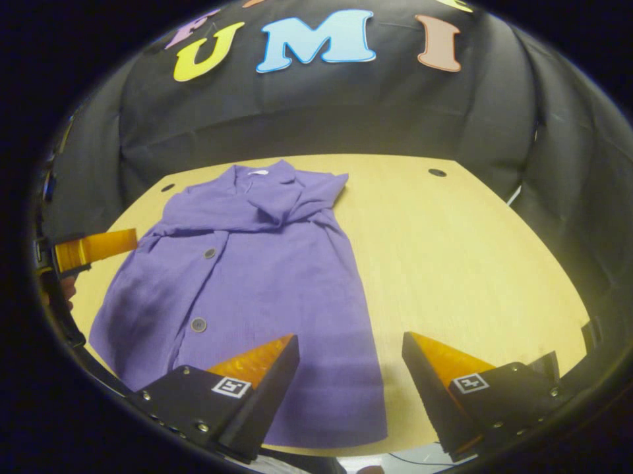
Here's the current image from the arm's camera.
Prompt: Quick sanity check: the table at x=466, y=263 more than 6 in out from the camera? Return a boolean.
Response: true

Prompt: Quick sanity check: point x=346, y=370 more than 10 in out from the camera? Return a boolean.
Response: false

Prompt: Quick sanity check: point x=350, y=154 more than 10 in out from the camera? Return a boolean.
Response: true

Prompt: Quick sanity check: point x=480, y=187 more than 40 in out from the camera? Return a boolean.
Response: false

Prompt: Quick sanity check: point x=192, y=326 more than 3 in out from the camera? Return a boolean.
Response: true

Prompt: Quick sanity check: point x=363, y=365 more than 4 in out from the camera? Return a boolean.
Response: true

